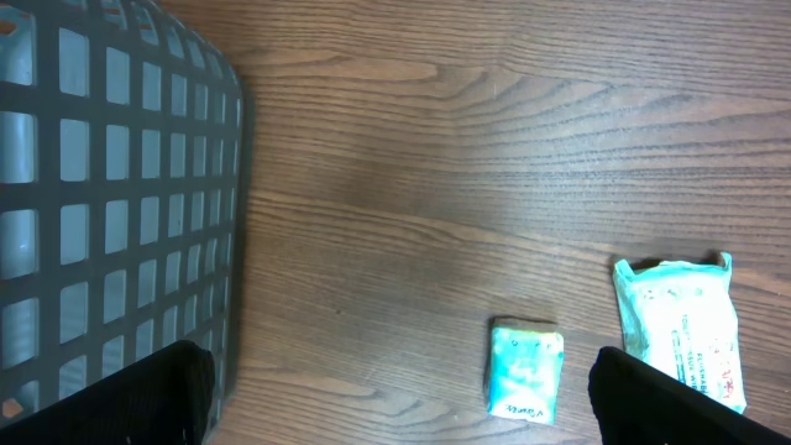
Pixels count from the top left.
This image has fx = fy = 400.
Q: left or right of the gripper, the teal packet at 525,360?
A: Right.
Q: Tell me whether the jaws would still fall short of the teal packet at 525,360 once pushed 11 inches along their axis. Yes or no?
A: No.
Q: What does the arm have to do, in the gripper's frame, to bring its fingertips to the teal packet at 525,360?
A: 3.9 inches to the right; 6.1 inches down; 6.2 inches forward.
